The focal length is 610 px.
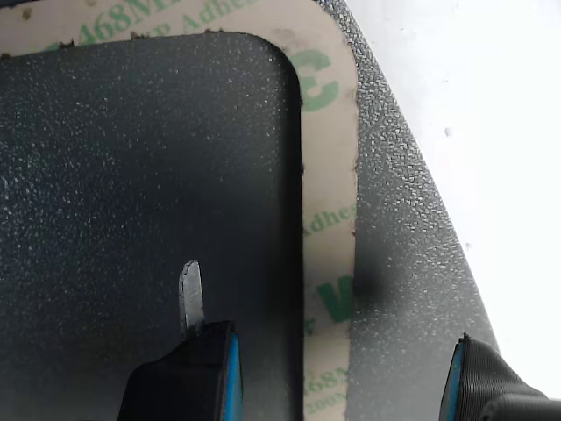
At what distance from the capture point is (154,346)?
14.4 centimetres

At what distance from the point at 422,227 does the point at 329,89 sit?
4.1cm

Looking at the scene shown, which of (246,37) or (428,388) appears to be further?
(428,388)

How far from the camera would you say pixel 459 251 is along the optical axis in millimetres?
140

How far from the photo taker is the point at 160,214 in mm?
128

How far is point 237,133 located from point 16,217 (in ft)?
0.180

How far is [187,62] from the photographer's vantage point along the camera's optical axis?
11.4cm

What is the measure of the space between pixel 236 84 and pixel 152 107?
18 mm

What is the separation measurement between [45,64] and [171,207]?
42mm

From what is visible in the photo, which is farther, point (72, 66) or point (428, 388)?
point (428, 388)

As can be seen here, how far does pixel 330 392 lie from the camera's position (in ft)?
0.491

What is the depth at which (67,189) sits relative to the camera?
12.3cm

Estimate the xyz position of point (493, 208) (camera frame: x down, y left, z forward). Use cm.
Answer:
(-0.4, -4.8, 13.6)

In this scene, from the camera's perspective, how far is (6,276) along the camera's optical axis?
13.2 cm

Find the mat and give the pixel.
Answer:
(132,175)

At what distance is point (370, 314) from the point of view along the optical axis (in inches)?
5.75

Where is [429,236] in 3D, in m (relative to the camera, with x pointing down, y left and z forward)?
(0.003, -0.032, 0.137)
